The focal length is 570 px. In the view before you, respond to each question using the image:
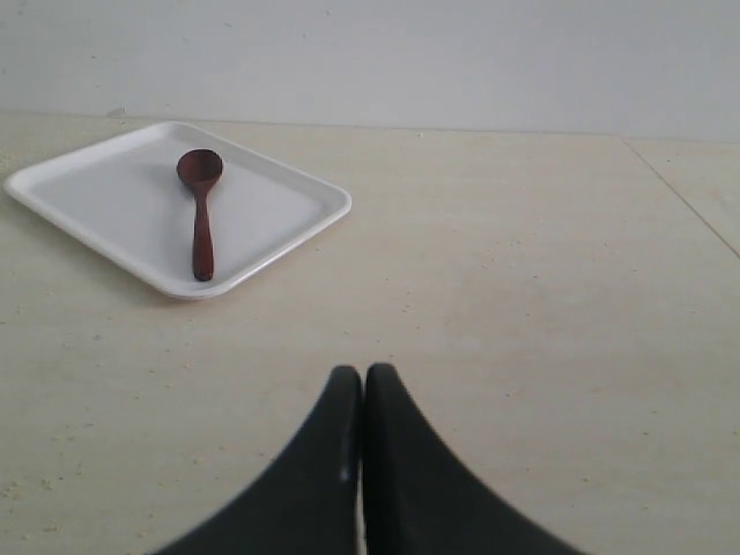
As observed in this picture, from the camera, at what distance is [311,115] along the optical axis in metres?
0.663

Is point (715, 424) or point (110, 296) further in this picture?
point (110, 296)

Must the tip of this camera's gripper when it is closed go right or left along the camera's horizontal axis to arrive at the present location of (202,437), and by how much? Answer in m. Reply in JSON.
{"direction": "left", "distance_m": 0.089}

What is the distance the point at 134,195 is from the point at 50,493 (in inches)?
11.30

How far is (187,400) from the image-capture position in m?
0.331

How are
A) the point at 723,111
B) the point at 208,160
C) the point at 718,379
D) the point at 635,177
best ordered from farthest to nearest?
the point at 723,111
the point at 635,177
the point at 208,160
the point at 718,379

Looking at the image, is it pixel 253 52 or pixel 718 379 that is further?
pixel 253 52

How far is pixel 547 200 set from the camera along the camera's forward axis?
0.557 meters

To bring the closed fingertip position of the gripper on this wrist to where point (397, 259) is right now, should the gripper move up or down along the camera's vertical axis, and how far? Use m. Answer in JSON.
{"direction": "up", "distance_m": 0.027}

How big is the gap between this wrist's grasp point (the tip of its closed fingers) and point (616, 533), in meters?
0.230

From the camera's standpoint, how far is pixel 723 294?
451 mm

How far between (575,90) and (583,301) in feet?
1.093

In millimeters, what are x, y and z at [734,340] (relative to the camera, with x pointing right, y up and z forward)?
(260, -62, 407)

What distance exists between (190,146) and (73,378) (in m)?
0.318

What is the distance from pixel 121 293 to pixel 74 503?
15.9 cm

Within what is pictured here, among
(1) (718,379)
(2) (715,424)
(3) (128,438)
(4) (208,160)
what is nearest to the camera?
(3) (128,438)

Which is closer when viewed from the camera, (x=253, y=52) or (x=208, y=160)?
(x=208, y=160)

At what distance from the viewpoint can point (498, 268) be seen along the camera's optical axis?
458mm

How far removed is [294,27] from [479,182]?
0.253m

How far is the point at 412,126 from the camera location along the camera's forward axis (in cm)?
67.9

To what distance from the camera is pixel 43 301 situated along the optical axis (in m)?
0.391

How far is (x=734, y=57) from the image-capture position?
2.133 ft

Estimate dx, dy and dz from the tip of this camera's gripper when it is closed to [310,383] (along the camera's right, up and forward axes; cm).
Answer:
(-3.4, -4.7, 22.6)

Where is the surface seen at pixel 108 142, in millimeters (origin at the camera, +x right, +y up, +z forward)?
(-257, 109, 569)

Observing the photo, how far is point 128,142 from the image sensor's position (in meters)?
0.583

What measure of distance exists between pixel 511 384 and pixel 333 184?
0.275 metres

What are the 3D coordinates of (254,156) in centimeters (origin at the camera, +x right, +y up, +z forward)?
(-11.2, 9.6, 56.9)
